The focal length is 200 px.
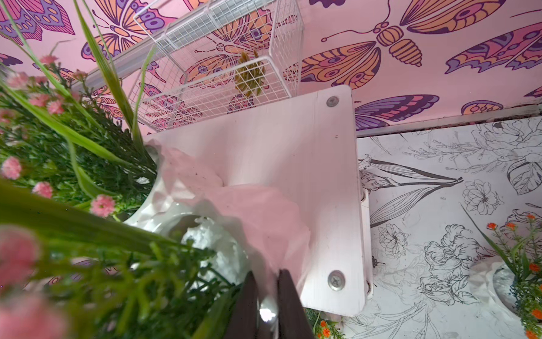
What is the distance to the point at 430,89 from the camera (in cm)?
44.7

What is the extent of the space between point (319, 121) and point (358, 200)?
0.09 meters

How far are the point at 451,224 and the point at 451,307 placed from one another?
13.7 cm

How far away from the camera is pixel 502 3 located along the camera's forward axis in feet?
1.00

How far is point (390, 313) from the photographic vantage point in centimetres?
40.2

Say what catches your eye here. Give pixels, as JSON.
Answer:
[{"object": "wire basket", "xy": [221, 60]}]

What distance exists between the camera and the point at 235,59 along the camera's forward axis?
0.44m

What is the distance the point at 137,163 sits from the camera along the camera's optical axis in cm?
16.0

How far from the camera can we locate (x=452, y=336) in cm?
35.8

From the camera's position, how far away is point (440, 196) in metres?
0.44

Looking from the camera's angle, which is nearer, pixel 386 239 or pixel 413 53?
pixel 413 53

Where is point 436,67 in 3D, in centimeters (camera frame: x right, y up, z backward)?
(32.2, 18.5, -40.2)

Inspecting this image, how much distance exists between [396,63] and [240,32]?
31.1 centimetres

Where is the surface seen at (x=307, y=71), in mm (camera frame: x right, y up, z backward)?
(79, 202, -448)

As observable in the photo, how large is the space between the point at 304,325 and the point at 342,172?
138 mm

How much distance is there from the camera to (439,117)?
508 mm

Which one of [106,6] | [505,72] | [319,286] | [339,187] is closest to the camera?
[319,286]

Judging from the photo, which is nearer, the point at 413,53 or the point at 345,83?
the point at 413,53
